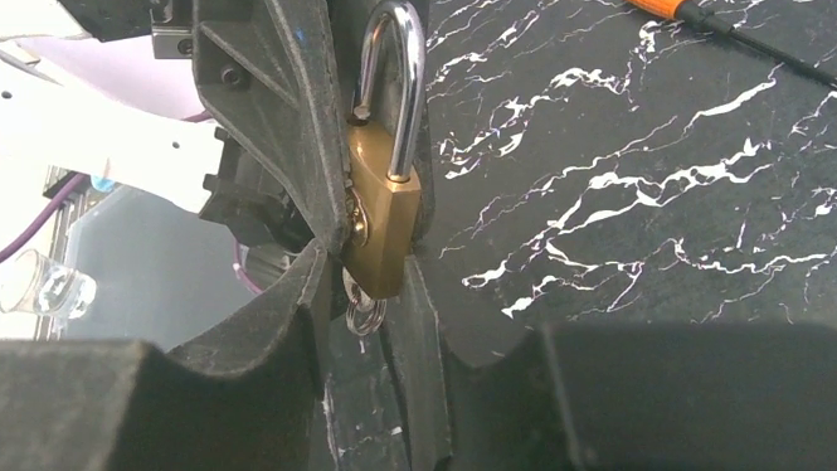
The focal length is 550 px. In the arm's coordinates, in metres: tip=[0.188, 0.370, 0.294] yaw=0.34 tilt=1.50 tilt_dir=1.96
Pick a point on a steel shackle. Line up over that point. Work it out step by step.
Steel shackle: at (394, 11)
Going straight down, the gripper lands at: (367, 245)
Error right in the picture ≈ 0.037 m
Error up in the picture ≈ 0.026 m
Picture right, in the arm's axes = (cos(yaw), sin(yaw)) = (cos(0.34), sin(0.34)) = (0.943, 0.333)
Picture up, in the arm's axes = (-sin(yaw), cos(yaw)) = (-0.333, 0.943)
Move = error right · picture right + error up · picture up = 0.037 · (0.943, 0.333) + 0.026 · (-0.333, 0.943) = (0.026, 0.037) m
Goal = tip + move = (0.188, 0.370) + (0.026, 0.037) = (0.214, 0.407) m
Length of the move = √(0.026² + 0.037²) = 0.045 m
Lined up before moving (within 0.02 m)? 0.045 ≥ 0.02, so no
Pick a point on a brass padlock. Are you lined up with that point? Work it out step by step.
Brass padlock: at (387, 188)
Going straight down, the gripper lands at: (367, 245)
Error right in the picture ≈ 0.025 m
Error up in the picture ≈ -0.007 m (measured parallel to the ground, though from here the point appears above the landing spot)
Picture right, in the arm's axes = (cos(yaw), sin(yaw)) = (cos(0.34), sin(0.34)) = (0.943, 0.333)
Picture up, in the arm's axes = (-sin(yaw), cos(yaw)) = (-0.333, 0.943)
Move = error right · picture right + error up · picture up = 0.025 · (0.943, 0.333) + (-0.007) · (-0.333, 0.943) = (0.026, 0.002) m
Goal = tip + move = (0.188, 0.370) + (0.026, 0.002) = (0.214, 0.372) m
Length of the move = √(0.026² + 0.002²) = 0.026 m
Lined up (within 0.02 m)? 0.026 ≥ 0.02, so no
